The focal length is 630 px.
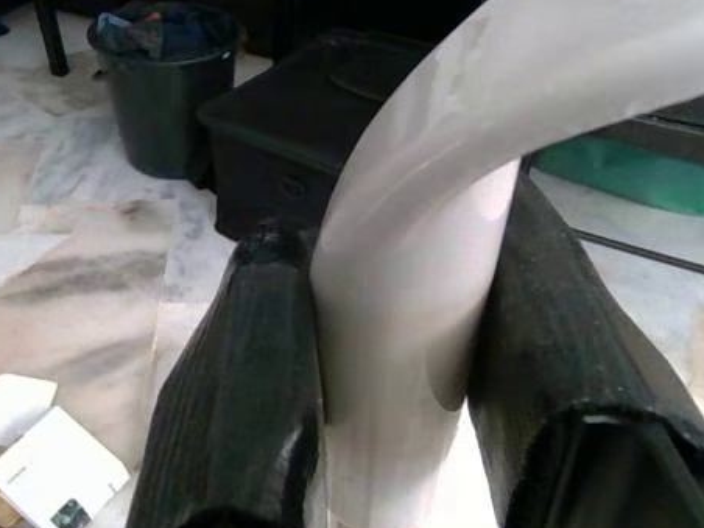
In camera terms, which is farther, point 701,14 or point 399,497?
point 399,497

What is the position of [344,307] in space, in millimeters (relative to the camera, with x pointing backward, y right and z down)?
(-71, -1, 5)

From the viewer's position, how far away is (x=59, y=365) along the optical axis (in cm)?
89.6

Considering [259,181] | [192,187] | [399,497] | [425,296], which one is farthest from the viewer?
[192,187]

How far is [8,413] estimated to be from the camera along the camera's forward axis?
814mm

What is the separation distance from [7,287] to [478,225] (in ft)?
3.59

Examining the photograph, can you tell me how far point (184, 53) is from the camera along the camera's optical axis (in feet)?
3.62

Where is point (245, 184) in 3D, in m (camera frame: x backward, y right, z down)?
(-1.011, -0.175, -0.132)

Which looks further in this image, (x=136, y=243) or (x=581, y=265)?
(x=136, y=243)

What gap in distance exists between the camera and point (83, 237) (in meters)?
1.09

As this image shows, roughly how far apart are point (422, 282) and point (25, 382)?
3.018 ft

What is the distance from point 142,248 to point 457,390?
3.531ft

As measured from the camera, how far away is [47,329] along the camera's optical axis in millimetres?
938

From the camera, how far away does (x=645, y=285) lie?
114.5cm

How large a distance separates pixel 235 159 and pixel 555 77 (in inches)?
37.27

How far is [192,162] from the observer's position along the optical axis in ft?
3.96

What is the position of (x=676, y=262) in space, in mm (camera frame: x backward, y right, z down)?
(-940, 466, -4)

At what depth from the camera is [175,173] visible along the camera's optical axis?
48.12 inches

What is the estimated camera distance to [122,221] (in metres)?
1.13

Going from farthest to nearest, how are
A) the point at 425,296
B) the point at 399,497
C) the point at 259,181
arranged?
the point at 259,181 → the point at 399,497 → the point at 425,296

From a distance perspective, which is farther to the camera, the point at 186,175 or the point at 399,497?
the point at 186,175

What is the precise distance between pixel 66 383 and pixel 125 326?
12.4cm
